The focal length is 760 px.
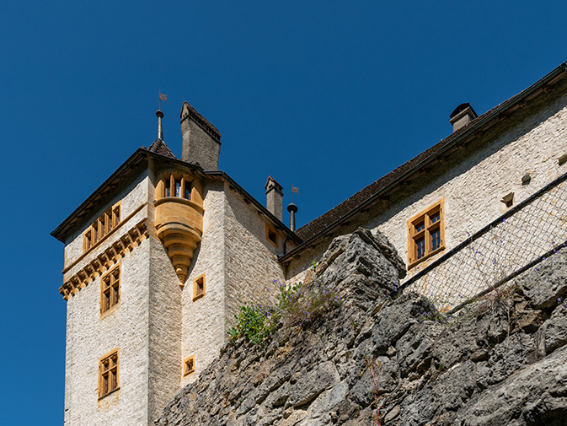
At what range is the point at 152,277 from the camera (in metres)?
24.4

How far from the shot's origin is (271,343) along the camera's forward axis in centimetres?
889

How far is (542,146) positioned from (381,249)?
10.5 metres

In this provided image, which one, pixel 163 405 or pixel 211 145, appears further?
pixel 211 145

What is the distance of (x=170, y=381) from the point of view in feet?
76.1

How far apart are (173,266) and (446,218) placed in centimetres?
980

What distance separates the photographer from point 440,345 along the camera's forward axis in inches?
253

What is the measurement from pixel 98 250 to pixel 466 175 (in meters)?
13.7

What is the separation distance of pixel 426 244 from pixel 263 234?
7965 mm

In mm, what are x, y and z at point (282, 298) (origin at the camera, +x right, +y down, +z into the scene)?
(-8, 1001, 8943)

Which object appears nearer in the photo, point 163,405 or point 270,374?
point 270,374

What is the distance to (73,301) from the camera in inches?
1097

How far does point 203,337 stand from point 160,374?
1676mm

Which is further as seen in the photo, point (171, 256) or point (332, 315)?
point (171, 256)

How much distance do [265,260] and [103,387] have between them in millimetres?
6623

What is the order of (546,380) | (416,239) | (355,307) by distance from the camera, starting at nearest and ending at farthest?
1. (546,380)
2. (355,307)
3. (416,239)

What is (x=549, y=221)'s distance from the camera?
15466mm

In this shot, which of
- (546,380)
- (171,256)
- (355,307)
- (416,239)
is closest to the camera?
(546,380)

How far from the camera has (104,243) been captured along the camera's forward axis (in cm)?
2700

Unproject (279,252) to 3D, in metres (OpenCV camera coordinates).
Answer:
(-0.14, 1.42, 27.20)

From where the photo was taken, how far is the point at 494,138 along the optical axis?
1912 centimetres

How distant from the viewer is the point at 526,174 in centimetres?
1783

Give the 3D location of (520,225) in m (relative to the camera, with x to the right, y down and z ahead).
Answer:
(4.76, 0.25, 15.03)
